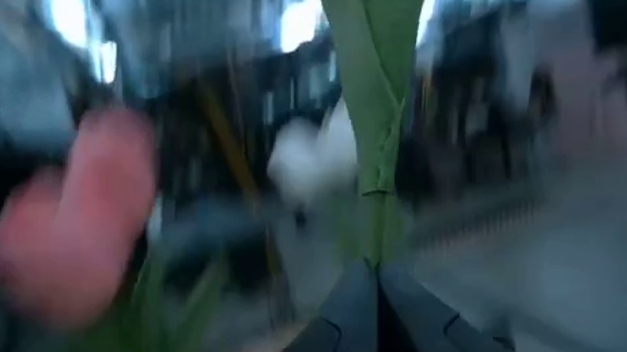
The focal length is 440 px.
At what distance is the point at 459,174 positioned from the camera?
462.8 centimetres

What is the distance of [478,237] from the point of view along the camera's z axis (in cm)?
320.3

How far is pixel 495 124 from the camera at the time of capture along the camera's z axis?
14.577 ft

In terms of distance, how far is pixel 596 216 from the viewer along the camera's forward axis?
9.675 feet

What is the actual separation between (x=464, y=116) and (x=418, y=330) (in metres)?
4.763

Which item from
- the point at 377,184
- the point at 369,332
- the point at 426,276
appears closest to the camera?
the point at 369,332

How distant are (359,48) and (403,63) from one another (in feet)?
0.041

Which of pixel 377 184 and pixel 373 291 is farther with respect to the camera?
pixel 377 184

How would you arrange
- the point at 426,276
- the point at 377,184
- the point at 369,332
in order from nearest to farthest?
1. the point at 369,332
2. the point at 377,184
3. the point at 426,276

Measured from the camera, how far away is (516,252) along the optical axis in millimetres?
2749

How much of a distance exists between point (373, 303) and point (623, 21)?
2.963m

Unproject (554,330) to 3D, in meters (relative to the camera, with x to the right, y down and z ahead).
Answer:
(1.067, 0.687, 1.862)

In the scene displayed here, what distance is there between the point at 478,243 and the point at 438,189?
5.520 ft

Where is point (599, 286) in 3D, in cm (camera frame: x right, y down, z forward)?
(142.3, 54.8, 209.3)

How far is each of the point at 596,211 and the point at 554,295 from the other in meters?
1.257

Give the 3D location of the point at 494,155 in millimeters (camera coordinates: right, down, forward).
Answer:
(1871, -209, 4498)

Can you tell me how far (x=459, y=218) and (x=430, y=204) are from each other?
2.194 ft

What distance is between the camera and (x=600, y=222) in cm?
282.7

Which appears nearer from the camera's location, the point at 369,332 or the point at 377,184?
the point at 369,332

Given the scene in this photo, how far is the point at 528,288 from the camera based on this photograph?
7.456 feet

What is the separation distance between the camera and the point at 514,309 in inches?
83.58

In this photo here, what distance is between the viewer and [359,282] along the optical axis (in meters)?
0.089
